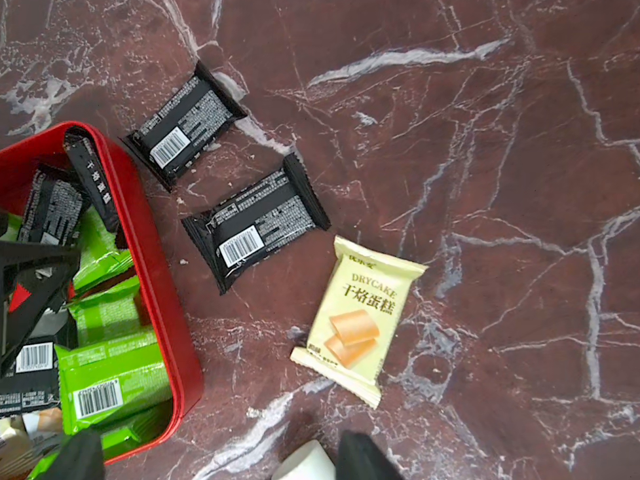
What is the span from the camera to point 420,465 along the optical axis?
0.958ft

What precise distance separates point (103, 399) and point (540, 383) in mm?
255

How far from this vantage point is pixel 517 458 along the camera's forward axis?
0.30 metres

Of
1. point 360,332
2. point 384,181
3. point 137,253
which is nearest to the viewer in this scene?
point 137,253

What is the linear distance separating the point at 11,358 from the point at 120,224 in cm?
8.9

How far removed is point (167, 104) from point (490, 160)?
215 mm

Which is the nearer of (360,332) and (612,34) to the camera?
(360,332)

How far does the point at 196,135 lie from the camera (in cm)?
28.9

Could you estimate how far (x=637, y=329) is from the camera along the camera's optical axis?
12.06 inches

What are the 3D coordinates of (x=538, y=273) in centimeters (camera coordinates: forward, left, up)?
(30.6, -12.5, -1.7)

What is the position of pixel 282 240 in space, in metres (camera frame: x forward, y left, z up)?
(0.285, 0.026, 0.000)

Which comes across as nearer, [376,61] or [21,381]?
[21,381]

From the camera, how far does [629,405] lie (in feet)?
0.99

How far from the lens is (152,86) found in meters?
0.30

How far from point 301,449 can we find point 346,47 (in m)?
0.25

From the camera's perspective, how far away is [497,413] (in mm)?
297

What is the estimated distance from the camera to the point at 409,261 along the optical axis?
11.92 inches
